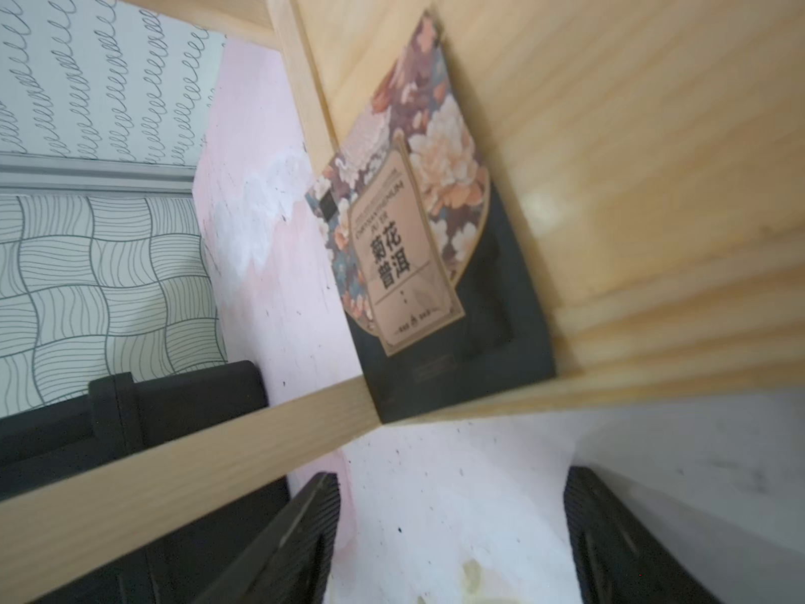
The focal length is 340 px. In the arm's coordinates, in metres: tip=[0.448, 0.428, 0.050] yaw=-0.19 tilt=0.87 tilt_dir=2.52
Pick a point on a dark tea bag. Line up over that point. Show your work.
Dark tea bag: at (448, 325)
Going straight down, the gripper lands at: (511, 448)
Gap right in the image ≈ -0.001 m
Gap up in the image ≈ 0.044 m
Image right, in the arm's axes = (cos(yaw), sin(yaw)) = (cos(-0.19), sin(-0.19)) = (0.982, -0.189)
Image up, in the arm's axes = (-sin(yaw), cos(yaw)) = (0.189, 0.982)
Move = gap right · image right + gap up · image up = -0.001 · (0.982, -0.189) + 0.044 · (0.189, 0.982) = (0.007, 0.043) m
Goal = tip + move = (0.448, 0.428) + (0.007, 0.043) = (0.455, 0.471) m
Distance to move = √(0.007² + 0.043²) = 0.044 m
Lined up already (within 0.02 m)? 0.044 ≥ 0.02, so no
